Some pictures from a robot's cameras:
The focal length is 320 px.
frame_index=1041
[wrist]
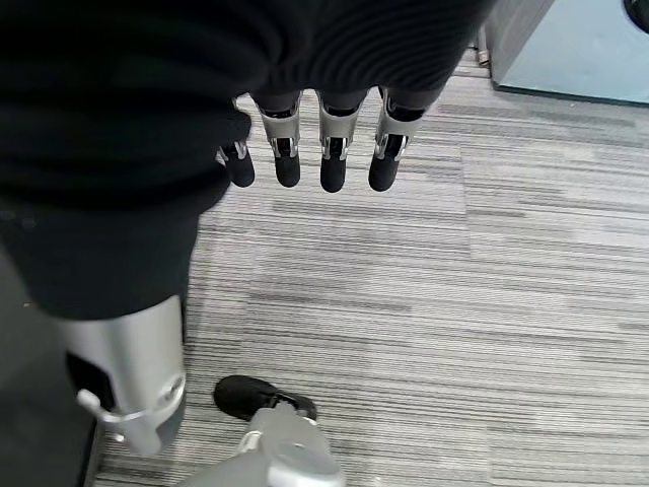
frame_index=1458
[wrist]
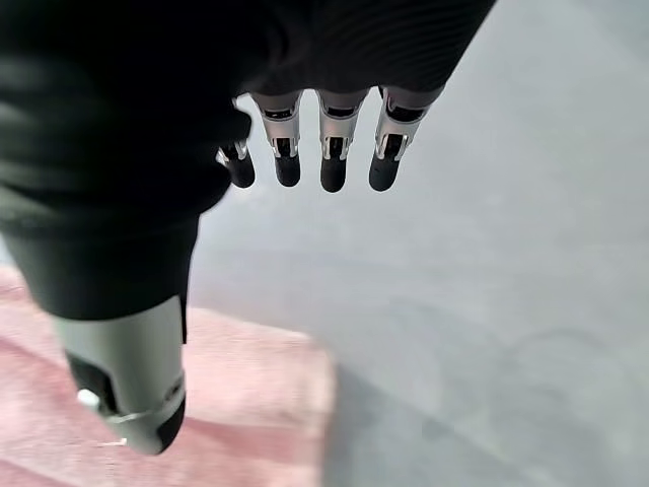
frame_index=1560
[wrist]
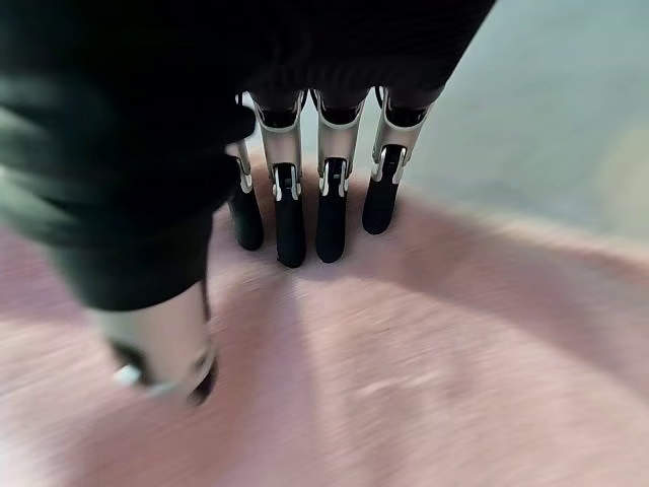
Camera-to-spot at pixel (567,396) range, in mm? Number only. 134
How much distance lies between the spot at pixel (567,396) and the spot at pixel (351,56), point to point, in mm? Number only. 155
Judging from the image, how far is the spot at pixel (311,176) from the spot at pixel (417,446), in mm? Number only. 126
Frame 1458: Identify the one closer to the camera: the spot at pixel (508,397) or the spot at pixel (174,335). spot at pixel (174,335)
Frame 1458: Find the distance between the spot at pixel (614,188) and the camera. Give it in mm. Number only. 375
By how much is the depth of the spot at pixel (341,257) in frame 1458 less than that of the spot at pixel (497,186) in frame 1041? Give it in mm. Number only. 365
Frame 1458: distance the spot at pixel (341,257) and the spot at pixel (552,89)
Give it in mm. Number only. 317
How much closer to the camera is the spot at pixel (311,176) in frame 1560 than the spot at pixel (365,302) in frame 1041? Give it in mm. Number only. 467
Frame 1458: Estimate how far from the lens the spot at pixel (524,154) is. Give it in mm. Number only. 365
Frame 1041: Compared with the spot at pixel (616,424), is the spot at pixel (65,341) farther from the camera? No
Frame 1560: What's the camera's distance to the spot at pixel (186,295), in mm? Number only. 85
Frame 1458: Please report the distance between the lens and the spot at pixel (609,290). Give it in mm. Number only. 368
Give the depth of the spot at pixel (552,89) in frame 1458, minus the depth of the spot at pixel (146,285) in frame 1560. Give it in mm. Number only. 301
